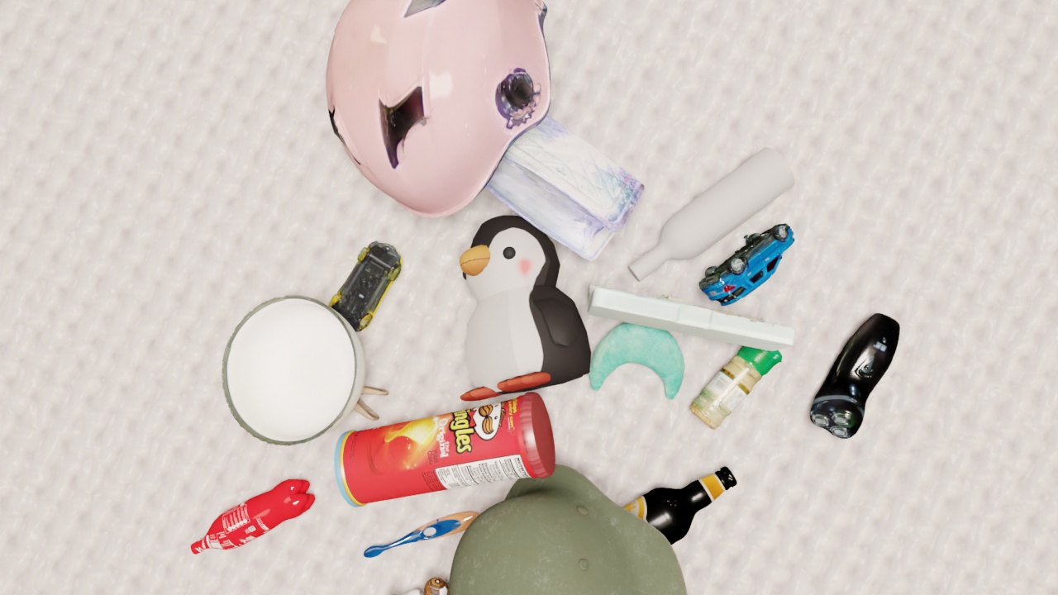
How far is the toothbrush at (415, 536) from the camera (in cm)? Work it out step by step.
Opposite edges: (365, 549), (476, 517)
Physical span parallel to the image plane ≈ 12.8 cm
Apparent span = √((476 − 365)² + (549 − 517)²) = 116 px
Focal length ≈ 760 px
Depth = focal length × physical span ÷ apparent span = 760 × 12.8 ÷ 116 = 83.9 cm
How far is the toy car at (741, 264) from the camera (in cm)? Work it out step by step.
Opposite edges: (707, 297), (791, 229)
Physical span parallel to the image plane ≈ 11.5 cm
Apparent span = √((791 − 707)² + (297 − 229)²) = 108 px
Depth = focal length × physical span ÷ apparent span = 760 × 11.5 ÷ 108 = 80.9 cm
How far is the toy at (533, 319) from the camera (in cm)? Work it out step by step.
Opposite edges: (519, 216), (519, 392)
Physical span parallel to the image plane ≈ 18.5 cm
Apparent span = 392 − 216 = 176 px
Depth = focal length × physical span ÷ apparent span = 760 × 18.5 ÷ 176 = 79.9 cm
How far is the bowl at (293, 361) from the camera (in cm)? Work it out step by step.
Opposite edges: (293, 295), (293, 444)
Physical span parallel to the image plane ≈ 15.7 cm
Apparent span = 444 − 295 = 149 px
Depth = focal length × physical span ÷ apparent span = 760 × 15.7 ÷ 149 = 80.1 cm
